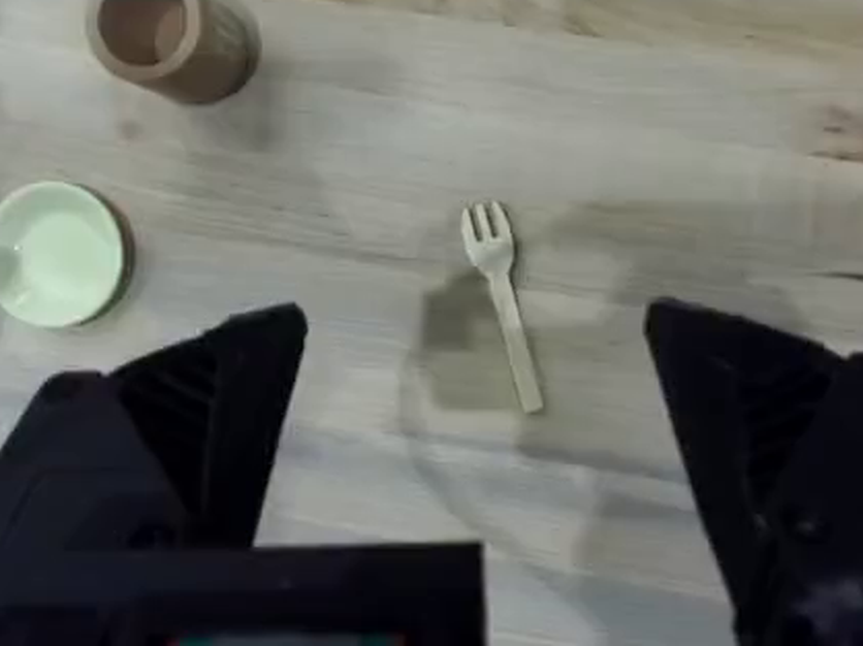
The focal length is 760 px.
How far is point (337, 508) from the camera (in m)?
0.410
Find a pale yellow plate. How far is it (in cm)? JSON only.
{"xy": [54, 244], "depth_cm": 41.5}
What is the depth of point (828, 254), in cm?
39.0
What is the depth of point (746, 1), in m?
0.391
